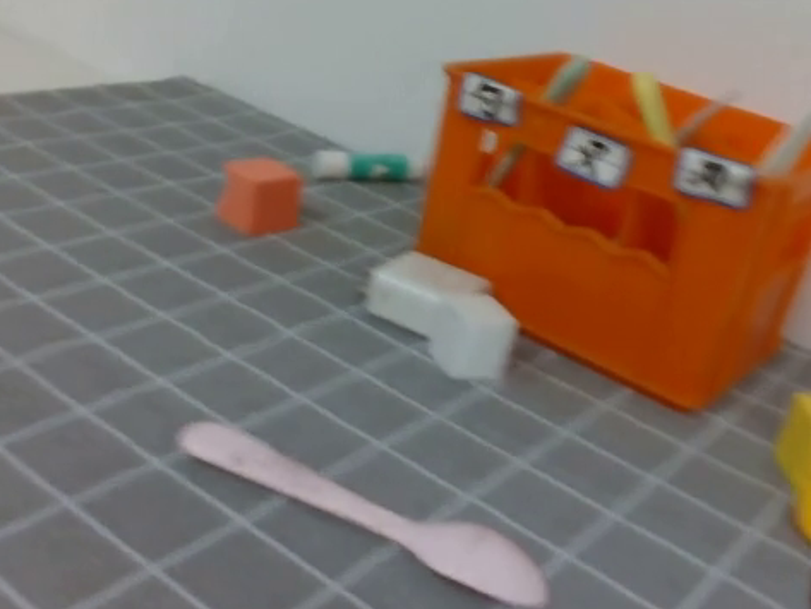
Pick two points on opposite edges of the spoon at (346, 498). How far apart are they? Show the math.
Real span ≈ 16.1 cm
Edge pixels: (188, 427), (546, 588)
Span in the image = sqrt((546 - 188)^2 + (588 - 427)^2) = 393 px
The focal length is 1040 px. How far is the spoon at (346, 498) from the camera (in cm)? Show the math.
Depth = focal length * real span / span in the image = 1040 * 16.1 / 393 = 42.6 cm
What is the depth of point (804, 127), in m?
0.55
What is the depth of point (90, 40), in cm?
92.4
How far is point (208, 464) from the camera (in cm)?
42.1
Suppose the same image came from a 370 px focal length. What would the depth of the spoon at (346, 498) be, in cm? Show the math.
Depth = focal length * real span / span in the image = 370 * 16.1 / 393 = 15.2 cm
